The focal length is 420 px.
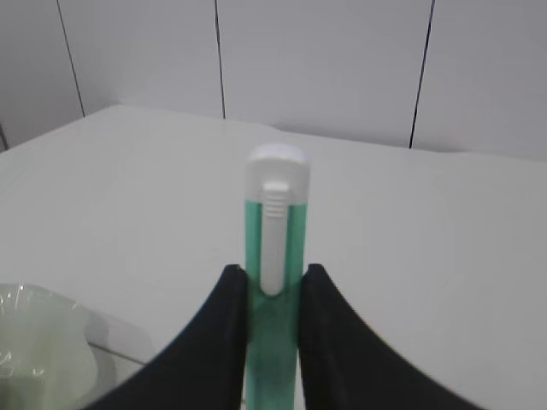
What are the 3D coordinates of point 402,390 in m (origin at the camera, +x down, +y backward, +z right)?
(0.030, -0.063, 0.019)

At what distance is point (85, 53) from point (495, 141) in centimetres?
90.5

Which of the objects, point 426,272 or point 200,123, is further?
point 200,123

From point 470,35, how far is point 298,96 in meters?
0.321

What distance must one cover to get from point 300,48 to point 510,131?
0.405 metres

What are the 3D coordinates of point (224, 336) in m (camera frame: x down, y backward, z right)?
(0.028, -0.080, -0.010)

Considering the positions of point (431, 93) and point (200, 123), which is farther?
point (200, 123)

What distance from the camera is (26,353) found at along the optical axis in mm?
370

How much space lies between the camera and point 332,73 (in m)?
0.803

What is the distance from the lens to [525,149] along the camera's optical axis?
2.435 feet

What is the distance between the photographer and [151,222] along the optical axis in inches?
22.73

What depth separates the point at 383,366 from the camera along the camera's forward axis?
7.0cm

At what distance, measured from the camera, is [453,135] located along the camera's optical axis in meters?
0.777

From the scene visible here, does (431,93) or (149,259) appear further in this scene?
(431,93)

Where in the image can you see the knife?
[275, 222]

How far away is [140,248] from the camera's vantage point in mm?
525

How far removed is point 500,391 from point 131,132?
76.9 centimetres

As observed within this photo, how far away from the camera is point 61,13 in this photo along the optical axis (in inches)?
38.21
